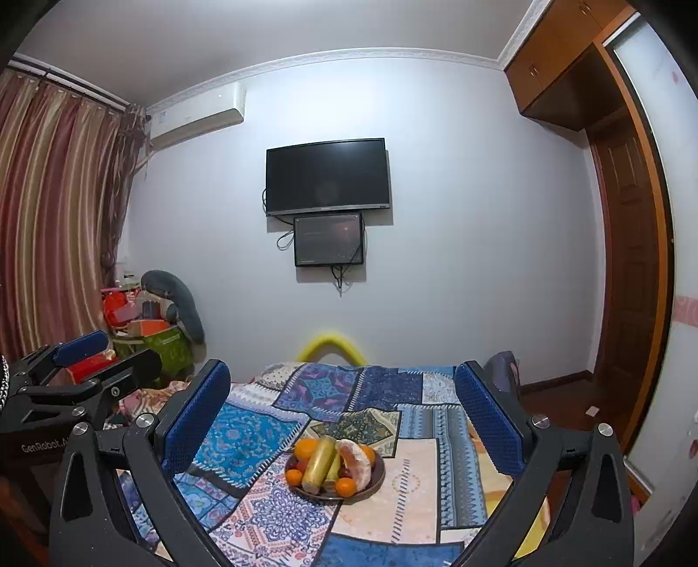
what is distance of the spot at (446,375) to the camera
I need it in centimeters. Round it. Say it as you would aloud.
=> Seventy-seven centimetres.
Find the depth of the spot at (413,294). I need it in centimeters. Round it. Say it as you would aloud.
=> One hundred fifty-four centimetres.
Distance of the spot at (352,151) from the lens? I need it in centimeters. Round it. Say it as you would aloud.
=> One hundred forty-three centimetres.
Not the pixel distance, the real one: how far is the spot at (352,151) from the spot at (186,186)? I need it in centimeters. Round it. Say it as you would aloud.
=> One hundred twenty-one centimetres.
